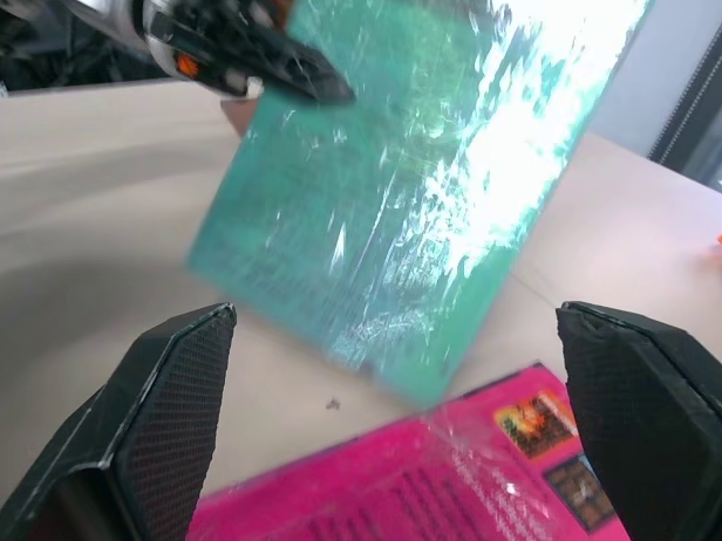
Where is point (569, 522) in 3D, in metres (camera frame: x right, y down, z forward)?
(0.093, 0.113, 0.206)

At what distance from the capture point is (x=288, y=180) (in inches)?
10.85

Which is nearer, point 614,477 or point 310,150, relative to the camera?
point 614,477

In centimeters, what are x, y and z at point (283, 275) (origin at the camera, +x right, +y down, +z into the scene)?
(-4.6, 0.3, 27.7)

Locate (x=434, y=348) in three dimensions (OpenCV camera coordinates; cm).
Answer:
(4.1, 4.3, 25.7)

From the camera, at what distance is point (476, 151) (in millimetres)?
256

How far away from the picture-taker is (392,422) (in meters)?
0.237

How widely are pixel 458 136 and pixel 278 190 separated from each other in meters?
0.109

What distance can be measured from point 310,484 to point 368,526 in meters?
0.032

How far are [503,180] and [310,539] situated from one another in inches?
7.85

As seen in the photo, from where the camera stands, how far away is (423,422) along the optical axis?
0.238m

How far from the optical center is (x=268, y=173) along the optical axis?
27.8 centimetres

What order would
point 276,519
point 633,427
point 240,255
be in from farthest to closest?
1. point 240,255
2. point 276,519
3. point 633,427

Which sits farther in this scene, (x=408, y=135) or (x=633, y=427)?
(x=408, y=135)

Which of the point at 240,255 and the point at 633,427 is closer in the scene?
the point at 633,427

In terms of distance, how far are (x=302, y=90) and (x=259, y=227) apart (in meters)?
0.083

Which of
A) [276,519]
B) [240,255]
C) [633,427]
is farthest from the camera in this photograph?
[240,255]

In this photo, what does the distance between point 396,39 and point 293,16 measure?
0.197 feet

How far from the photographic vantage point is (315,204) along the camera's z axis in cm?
27.3

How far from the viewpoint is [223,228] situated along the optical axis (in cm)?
28.7

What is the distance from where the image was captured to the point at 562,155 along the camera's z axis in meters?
0.246

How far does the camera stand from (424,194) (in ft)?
0.857

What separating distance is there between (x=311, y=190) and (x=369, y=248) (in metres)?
0.049
